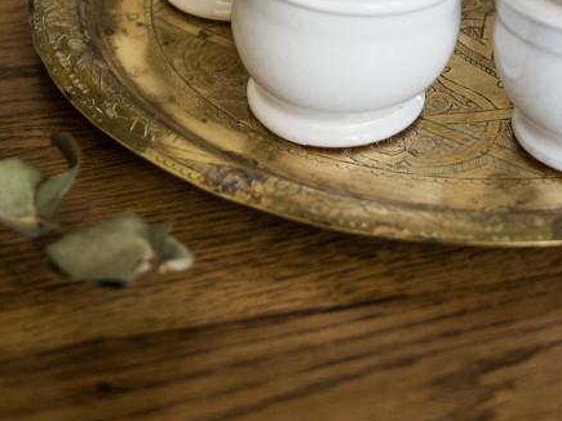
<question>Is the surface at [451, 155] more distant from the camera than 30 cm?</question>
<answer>yes</answer>
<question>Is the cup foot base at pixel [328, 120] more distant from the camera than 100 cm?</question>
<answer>no</answer>
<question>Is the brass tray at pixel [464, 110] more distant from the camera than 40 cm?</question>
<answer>yes</answer>
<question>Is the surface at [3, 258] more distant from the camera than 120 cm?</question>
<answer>no</answer>
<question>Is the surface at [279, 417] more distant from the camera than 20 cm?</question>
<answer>yes</answer>
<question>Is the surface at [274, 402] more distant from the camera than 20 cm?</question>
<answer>yes</answer>
